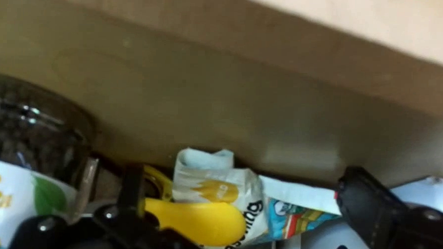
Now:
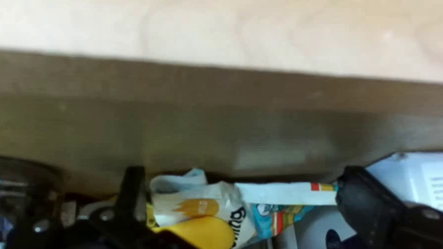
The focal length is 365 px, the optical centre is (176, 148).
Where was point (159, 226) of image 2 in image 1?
[174, 203]
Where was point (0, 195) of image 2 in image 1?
[38, 124]
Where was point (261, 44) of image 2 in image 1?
[348, 7]
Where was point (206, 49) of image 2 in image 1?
out of view
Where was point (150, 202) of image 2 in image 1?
[170, 176]
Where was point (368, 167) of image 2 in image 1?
[397, 186]
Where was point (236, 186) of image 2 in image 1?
[260, 178]
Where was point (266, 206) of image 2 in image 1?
[285, 205]
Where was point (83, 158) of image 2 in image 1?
[123, 111]
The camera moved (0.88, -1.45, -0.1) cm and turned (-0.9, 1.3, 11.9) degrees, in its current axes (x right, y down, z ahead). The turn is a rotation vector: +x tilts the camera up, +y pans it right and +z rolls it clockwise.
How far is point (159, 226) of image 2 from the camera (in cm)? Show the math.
In image 1: (174, 203)
Lens distortion: small
Corrected for the turn = (174, 203) rotated by (0.9, -1.3, -11.9) degrees = (177, 197)
Parallax in y = 197 − 226 = -29 px
Pixels from centre = 197 − 148 = 49 px
Depth = (focal length × move down − pixels from centre × move ahead) / parallax = (365 × (-1.45) − 49 × (-0.1)) / (-29) = (-529.25 − (-4.9)) / (-29) = -524.35 / (-29) = 18.1 cm
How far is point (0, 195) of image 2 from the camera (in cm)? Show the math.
In image 1: (38, 124)
Lens distortion: small
Corrected for the turn = (38, 124) rotated by (0.9, -1.3, -11.9) degrees = (26, 148)
Parallax in y = 148 − 195 = -47 px
Pixels from centre = 148 − 148 = 0 px
Depth = (focal length × move down − pixels from centre × move ahead) / parallax = (365 × (-1.45) − 0 × (-0.1)) / (-47) = (-529.25 − 0) / (-47) = -529.25 / (-47) = 11.3 cm
